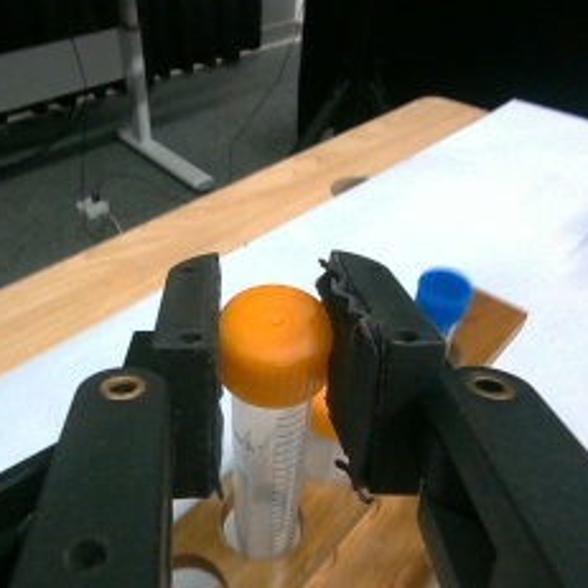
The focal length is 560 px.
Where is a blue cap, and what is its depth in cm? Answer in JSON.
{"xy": [444, 294], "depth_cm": 17.2}
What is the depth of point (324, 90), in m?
1.522
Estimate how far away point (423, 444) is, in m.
0.076
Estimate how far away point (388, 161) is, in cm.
53.7
